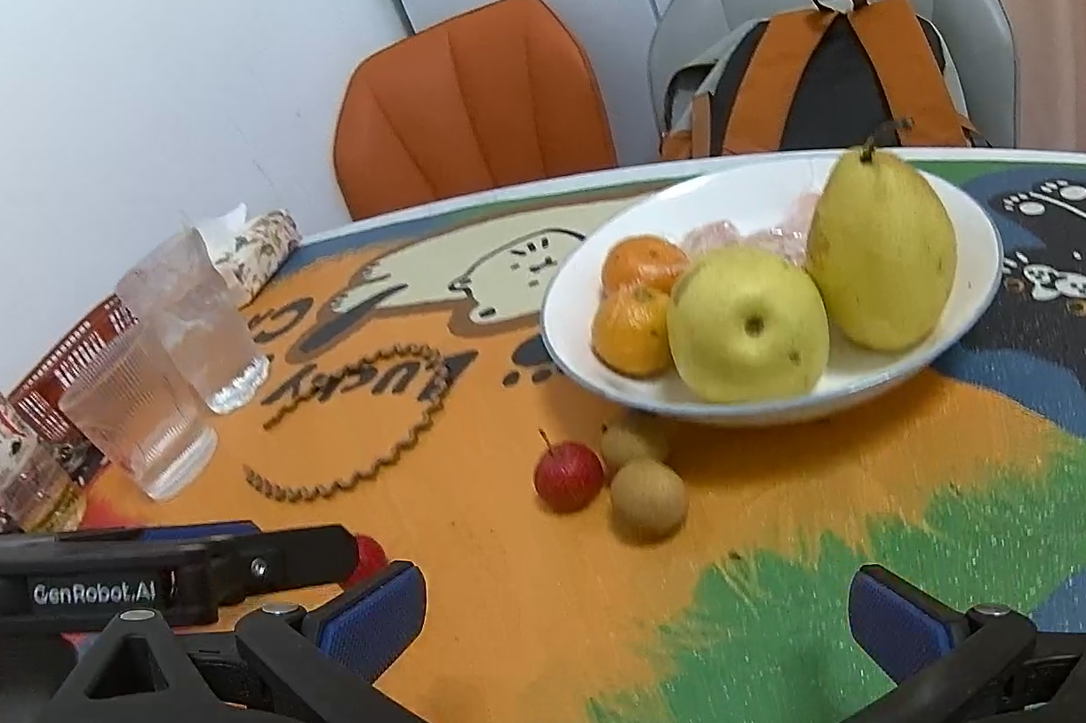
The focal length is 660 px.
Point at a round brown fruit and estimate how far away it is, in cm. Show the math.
Position in the image: (647, 494)
Opposite edges: (649, 459), (649, 537)
Apparent size = 537 − 459 = 78 px
Actual size ≈ 2.7 cm
Depth = focal length × actual size ÷ apparent size = 660 × 2.7 ÷ 78 = 22.8 cm
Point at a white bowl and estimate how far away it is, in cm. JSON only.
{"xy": [755, 197], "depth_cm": 35.3}
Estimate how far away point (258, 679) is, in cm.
7.5
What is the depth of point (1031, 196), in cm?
33.1
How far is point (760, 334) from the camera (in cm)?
21.5
